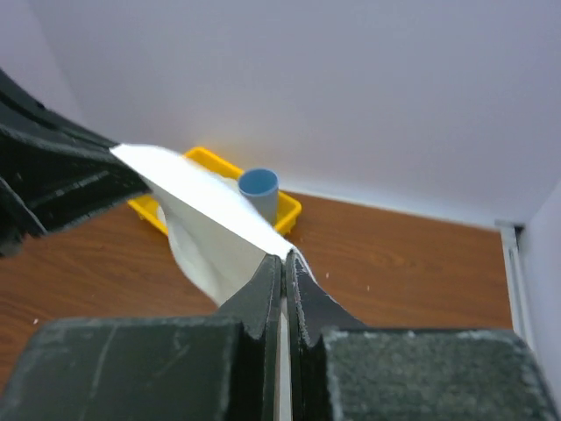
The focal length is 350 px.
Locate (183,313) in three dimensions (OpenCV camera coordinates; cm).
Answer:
(-20.4, 19.1, 67.5)

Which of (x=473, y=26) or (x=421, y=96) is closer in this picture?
(x=473, y=26)

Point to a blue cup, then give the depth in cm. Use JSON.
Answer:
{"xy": [259, 186], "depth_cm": 77.5}

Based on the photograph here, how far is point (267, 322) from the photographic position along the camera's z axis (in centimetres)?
7.5

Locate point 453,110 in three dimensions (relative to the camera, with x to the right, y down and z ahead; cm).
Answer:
(32.1, -20.3, 66.2)

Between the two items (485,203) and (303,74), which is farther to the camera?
(485,203)

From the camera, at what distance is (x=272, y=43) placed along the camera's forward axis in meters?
0.677

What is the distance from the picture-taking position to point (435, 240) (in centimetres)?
76.8

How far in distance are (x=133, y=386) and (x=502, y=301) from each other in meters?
0.777

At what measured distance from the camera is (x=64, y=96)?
922 mm

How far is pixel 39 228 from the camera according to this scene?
0.693ft

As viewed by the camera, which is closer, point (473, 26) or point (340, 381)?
point (340, 381)

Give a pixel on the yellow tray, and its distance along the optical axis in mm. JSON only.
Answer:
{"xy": [289, 210], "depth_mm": 799}

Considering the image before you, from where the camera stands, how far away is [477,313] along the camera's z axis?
64.5 cm

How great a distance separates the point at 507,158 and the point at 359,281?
39.1 cm

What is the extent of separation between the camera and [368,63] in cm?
64.9

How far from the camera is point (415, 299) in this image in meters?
0.671

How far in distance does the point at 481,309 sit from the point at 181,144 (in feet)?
2.685

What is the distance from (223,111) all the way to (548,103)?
0.657 metres
